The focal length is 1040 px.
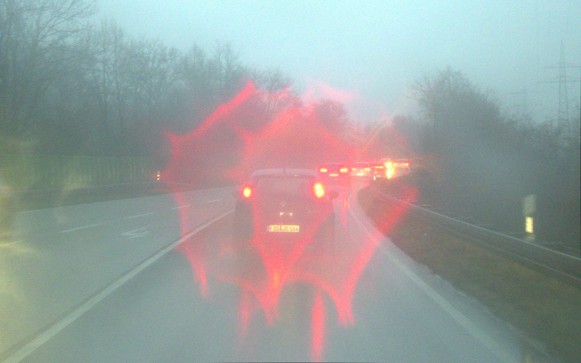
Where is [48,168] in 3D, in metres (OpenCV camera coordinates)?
(-8.53, -0.31, 36.88)

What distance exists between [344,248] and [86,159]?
27.6 meters

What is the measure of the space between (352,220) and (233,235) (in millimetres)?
1781

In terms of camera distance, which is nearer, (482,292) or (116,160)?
(482,292)

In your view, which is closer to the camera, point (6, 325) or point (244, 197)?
point (6, 325)

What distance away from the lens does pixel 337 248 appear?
50.7 ft

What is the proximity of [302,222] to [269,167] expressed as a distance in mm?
973

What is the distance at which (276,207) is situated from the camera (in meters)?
15.4

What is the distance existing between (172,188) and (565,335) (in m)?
44.5

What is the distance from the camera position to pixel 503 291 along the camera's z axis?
12.4 metres

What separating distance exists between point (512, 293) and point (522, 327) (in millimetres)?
2088

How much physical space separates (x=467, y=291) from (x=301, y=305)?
328cm

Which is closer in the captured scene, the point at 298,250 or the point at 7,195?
the point at 298,250

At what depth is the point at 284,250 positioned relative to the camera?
15.4m

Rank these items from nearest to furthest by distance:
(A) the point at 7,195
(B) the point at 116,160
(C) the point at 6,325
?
(C) the point at 6,325, (A) the point at 7,195, (B) the point at 116,160

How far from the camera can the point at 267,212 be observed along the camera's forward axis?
15.5m

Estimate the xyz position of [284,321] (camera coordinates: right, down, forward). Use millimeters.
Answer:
(-63, 2119, 15362)

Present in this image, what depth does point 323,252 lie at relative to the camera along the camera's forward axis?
15439 mm

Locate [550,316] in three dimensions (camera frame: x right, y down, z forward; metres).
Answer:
(2.65, 1.39, 10.47)

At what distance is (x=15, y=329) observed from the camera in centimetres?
925

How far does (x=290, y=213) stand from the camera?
15.5 meters

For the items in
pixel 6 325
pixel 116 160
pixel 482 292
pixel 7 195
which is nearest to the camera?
pixel 6 325

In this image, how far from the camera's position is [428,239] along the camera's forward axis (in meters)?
20.3
